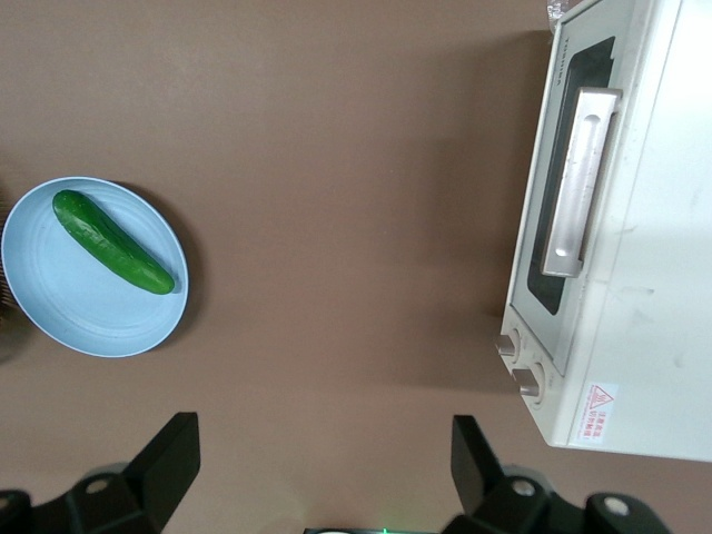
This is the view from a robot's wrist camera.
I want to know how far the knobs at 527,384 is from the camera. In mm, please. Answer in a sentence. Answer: The knobs at 527,384 is at a depth of 384 millimetres.
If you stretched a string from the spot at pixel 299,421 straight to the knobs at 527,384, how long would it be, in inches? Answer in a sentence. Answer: The distance separating the spot at pixel 299,421 and the knobs at 527,384 is roughly 13.2 inches.
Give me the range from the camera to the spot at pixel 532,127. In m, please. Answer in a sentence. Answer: In this image, the depth of the spot at pixel 532,127 is roughly 0.477 metres.
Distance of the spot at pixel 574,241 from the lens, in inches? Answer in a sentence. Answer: From the lens, the spot at pixel 574,241 is about 12.5 inches away.
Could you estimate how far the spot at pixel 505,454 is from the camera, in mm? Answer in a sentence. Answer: Along the camera's viewing axis, the spot at pixel 505,454 is 599 millimetres out.
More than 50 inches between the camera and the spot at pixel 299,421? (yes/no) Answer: no
